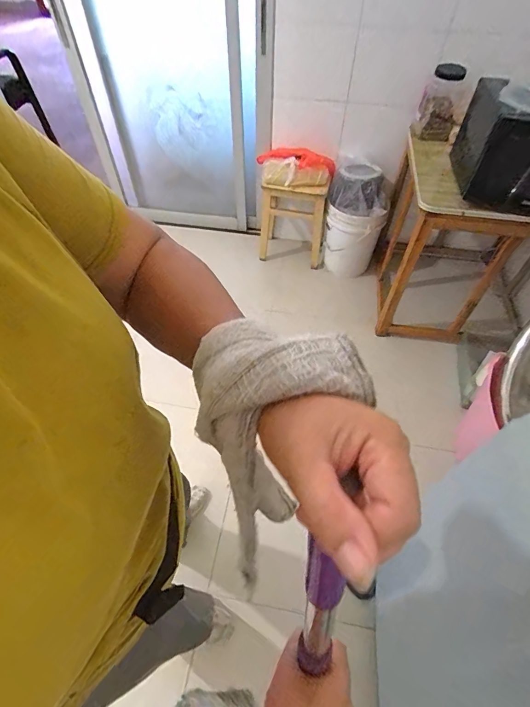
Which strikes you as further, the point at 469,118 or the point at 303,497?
the point at 469,118

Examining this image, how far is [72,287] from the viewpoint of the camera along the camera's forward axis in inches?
8.36

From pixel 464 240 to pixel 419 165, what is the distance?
0.543 m

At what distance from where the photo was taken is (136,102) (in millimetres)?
1774

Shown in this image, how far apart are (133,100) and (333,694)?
2.225 m

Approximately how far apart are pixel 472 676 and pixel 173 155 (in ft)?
7.438

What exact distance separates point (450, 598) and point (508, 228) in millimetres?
1075

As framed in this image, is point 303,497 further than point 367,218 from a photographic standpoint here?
No

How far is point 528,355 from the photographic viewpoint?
1104 mm

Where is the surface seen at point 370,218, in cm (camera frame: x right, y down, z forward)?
(47.7, -61.0, 164.0)

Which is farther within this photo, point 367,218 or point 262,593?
point 367,218

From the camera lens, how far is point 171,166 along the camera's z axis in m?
1.925

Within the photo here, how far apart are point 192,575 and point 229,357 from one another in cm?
112.2

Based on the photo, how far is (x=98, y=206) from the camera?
0.258 m

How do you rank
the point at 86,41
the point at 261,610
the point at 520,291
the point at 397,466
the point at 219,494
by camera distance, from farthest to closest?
1. the point at 520,291
2. the point at 86,41
3. the point at 219,494
4. the point at 261,610
5. the point at 397,466

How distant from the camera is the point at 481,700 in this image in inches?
29.31

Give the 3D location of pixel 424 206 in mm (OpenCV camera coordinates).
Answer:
(546, -500, 1235)

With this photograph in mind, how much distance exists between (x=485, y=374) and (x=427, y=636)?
2.806 feet

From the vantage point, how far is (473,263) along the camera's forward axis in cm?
178.7

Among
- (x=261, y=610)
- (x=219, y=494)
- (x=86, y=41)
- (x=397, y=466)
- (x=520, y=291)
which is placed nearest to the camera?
(x=397, y=466)

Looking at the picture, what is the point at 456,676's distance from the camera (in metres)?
0.785

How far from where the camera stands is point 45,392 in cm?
18.5

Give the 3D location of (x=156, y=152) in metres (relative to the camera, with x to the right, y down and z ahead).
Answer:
(-0.573, -1.058, 1.906)
